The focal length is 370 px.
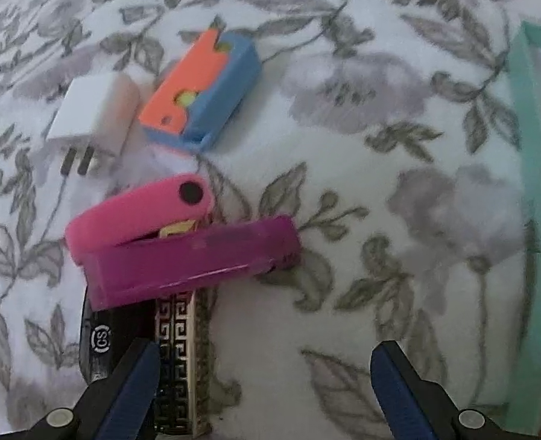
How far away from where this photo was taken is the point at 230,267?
13.0 cm

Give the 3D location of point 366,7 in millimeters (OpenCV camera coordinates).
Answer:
(61, -136, 203)

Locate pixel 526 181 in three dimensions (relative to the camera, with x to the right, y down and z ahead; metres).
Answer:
(0.115, -0.019, 0.138)

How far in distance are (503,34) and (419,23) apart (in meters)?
0.059

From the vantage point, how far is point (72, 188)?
0.183 m

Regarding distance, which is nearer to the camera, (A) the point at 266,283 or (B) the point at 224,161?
(A) the point at 266,283

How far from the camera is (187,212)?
0.399 ft

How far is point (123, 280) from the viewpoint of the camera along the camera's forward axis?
0.111 meters

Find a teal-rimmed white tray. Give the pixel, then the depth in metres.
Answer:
[533,182], 0.129 metres

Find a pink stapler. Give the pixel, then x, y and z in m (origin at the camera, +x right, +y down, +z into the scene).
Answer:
[141, 212], at (-0.043, -0.003, 0.118)

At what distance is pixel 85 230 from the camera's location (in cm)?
11.6

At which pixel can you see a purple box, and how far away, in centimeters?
[189,261], 12.3 centimeters

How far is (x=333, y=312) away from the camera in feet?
0.453

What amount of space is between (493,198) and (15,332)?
0.244m

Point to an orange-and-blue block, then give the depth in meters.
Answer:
(202, 92), 0.167 meters

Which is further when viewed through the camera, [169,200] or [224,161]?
[224,161]

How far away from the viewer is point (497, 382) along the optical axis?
0.116 m

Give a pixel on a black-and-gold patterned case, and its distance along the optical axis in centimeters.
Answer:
(177, 363), 11.9 centimeters

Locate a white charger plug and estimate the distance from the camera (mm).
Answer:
(96,108), 169 mm

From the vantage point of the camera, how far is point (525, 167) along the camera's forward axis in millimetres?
141

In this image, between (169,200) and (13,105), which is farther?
(13,105)

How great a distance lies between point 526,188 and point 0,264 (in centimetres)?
27.6

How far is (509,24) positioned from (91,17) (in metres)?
0.321
